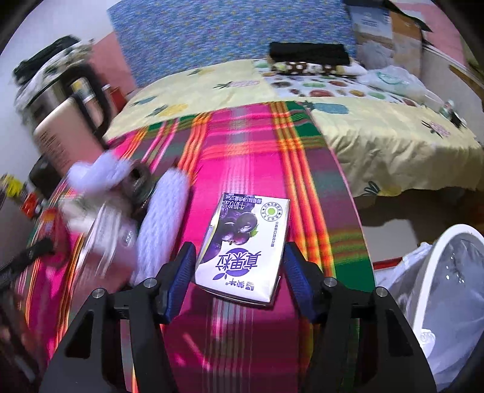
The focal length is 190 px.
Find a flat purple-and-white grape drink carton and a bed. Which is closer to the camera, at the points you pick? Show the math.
Flat purple-and-white grape drink carton: at (245, 248), depth: about 9.9 cm
Bed: at (378, 130), depth: about 34.2 cm
Depths: 9.9 < 34.2
Closer to the camera: flat purple-and-white grape drink carton
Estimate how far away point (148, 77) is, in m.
1.015
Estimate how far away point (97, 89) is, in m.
0.216
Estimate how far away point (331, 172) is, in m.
0.177
